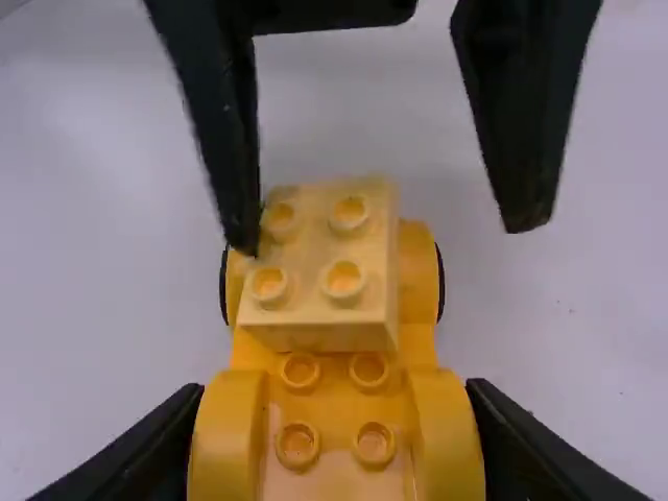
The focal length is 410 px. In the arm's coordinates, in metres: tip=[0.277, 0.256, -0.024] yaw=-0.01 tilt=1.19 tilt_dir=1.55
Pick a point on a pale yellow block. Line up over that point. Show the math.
Pale yellow block: at (318, 261)
Spot straight below the gripper: (338, 405)
Offset right in the image: about -0.004 m
Offset up in the image: about 0.023 m
Image right, in the arm's axes = (cos(yaw), sin(yaw)) = (cos(-0.01), sin(-0.01)) = (1.000, -0.010)
Image up, in the arm's axes = (-sin(yaw), cos(yaw)) = (0.010, 1.000)
Move = offset right * image right + offset up * image up = -0.004 * (1.000, -0.010) + 0.023 * (0.010, 1.000) = (-0.004, 0.023) m
Target = tip + move = (0.277, 0.256) + (-0.004, 0.023) = (0.273, 0.279) m
Distance to move = sqrt((-0.004)^2 + 0.023^2) = 0.023 m
Already lined up (within 0.02 m)? 0.023 >= 0.02, so no
